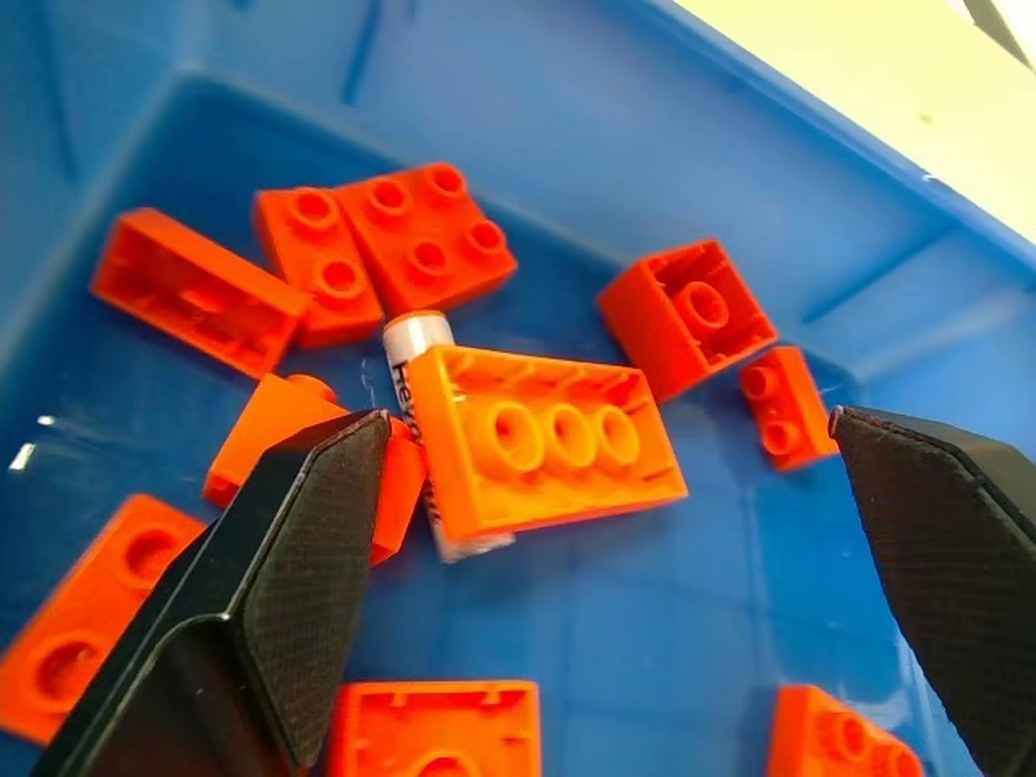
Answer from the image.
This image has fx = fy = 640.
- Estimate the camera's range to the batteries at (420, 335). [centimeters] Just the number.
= 12.5
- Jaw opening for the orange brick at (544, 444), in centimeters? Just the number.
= 3.1
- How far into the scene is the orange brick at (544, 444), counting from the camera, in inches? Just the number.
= 4.6
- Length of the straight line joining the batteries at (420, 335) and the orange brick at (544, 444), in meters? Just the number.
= 0.032
